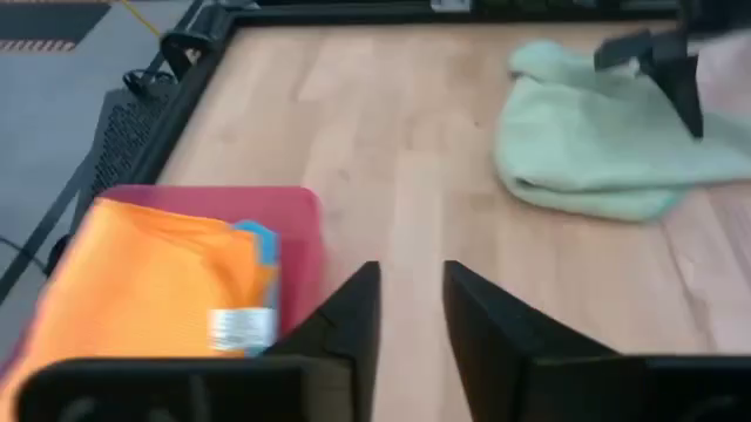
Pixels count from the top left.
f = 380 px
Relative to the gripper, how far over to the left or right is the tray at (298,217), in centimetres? 7.1 centimetres to the left
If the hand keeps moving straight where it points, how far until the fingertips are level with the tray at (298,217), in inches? ~6.8 inches
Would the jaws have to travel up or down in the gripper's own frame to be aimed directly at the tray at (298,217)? down
